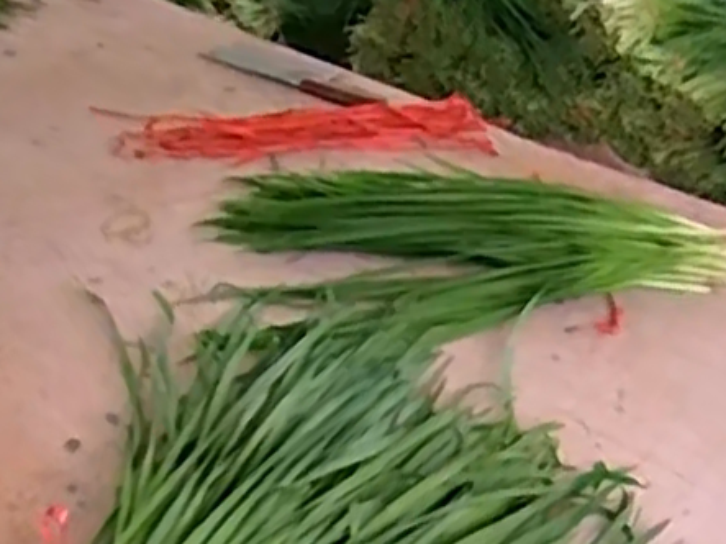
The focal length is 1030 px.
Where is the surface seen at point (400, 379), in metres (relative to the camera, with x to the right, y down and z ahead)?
(0.027, 0.077, 0.748)

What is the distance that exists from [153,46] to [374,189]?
0.50 metres

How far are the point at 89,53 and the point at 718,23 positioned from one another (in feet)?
3.24

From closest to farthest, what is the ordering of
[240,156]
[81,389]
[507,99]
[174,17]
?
[81,389], [240,156], [174,17], [507,99]

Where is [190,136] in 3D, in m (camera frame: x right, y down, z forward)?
(-0.181, -0.142, 1.082)

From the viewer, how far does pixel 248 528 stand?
21.88 inches

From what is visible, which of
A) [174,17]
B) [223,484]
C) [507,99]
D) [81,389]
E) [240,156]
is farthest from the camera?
[507,99]

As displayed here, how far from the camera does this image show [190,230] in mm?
934

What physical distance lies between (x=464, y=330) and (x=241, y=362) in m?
0.19

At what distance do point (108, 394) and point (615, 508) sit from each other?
0.35 meters

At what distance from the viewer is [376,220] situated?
0.92m

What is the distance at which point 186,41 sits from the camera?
1.35m

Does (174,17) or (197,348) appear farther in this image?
(174,17)

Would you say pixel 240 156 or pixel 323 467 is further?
pixel 240 156

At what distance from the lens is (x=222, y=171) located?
1039 millimetres

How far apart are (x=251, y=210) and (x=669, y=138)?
82.9 cm

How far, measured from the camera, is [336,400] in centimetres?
69.5

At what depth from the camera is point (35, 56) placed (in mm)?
1228

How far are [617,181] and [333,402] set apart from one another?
0.55m

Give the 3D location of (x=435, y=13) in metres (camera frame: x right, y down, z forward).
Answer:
(0.124, -0.446, 1.794)

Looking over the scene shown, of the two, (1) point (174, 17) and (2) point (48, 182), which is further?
(1) point (174, 17)

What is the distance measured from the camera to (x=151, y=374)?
0.74 metres

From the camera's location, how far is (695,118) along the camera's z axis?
1.53 metres
